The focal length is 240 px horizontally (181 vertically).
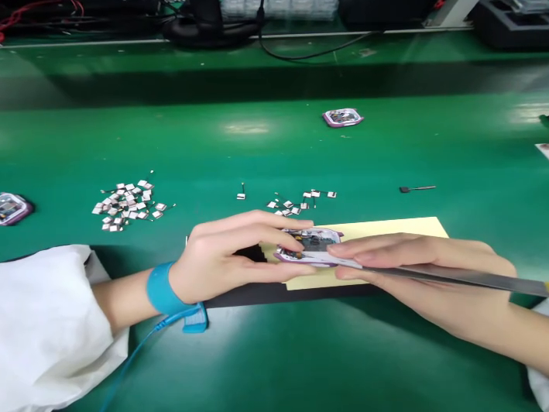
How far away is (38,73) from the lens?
0.51m

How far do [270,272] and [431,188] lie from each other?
0.24 metres

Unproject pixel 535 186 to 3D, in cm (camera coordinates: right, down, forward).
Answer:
(30.8, -3.3, 30.7)

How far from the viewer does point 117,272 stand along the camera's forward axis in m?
0.23

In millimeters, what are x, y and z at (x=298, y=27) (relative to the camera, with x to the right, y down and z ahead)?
(51, -518, 483)

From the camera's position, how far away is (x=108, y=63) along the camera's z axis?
519mm

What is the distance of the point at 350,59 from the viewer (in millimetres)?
420

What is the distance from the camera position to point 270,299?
22.1 centimetres

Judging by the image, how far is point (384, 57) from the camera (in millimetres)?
444

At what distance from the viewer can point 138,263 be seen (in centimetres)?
23.3

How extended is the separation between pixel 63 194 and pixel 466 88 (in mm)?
1011

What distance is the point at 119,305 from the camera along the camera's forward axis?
0.17 meters

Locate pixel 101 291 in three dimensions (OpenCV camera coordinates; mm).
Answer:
(-132, 86, 181)

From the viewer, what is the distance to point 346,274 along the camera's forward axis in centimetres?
15.7
